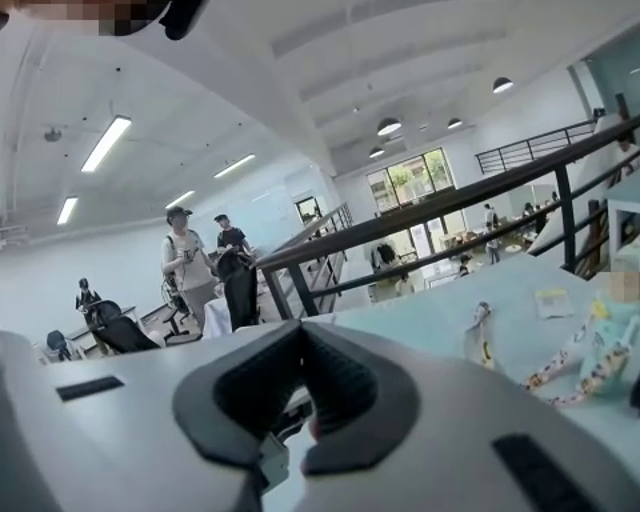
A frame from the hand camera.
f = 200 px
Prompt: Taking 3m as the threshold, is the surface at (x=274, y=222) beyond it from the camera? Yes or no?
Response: Yes

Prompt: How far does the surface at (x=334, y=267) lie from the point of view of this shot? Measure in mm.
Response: About 2419mm

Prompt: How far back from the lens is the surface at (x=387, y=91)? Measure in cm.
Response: About 428.3cm

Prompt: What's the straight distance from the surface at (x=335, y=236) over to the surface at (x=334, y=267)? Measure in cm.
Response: About 161.3cm

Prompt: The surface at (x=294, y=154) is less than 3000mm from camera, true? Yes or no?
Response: No

